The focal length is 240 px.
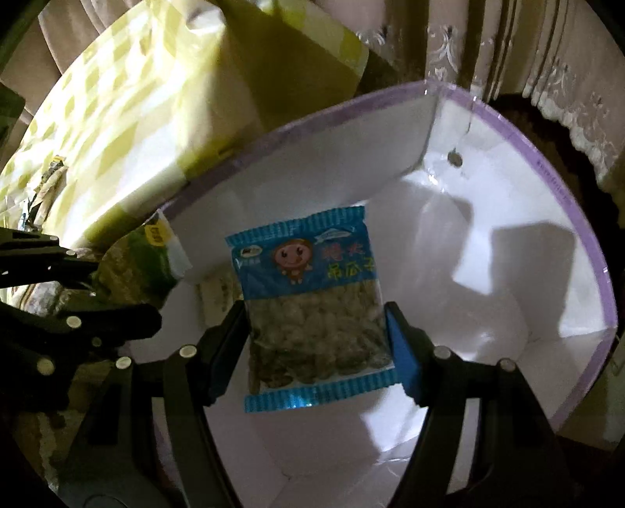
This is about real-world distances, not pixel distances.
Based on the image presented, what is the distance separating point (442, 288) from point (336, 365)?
0.150m

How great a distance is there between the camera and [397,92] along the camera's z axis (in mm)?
144

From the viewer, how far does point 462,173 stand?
19.7 cm

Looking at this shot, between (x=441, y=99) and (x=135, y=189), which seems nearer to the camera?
(x=135, y=189)

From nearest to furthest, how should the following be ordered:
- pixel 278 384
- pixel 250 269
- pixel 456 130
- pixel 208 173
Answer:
pixel 278 384
pixel 250 269
pixel 208 173
pixel 456 130

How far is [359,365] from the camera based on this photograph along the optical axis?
9.7cm

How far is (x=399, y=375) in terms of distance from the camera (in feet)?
0.266

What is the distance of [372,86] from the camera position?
2.128ft

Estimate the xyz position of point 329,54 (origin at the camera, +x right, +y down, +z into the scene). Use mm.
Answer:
(18, -259, 251)

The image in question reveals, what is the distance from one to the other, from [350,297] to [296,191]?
11.5 cm

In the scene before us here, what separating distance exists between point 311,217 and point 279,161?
60mm

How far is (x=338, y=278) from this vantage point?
0.112 m

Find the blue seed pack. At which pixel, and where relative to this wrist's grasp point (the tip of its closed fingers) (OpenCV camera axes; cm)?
(309, 297), offset (-0.4, -1.2, -2.0)

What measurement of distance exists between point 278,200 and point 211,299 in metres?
0.122

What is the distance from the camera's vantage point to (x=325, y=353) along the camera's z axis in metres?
0.099

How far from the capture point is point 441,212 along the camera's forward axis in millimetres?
225

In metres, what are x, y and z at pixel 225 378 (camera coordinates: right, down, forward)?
(-0.033, 0.049, 0.074)

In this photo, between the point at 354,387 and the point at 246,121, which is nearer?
the point at 354,387
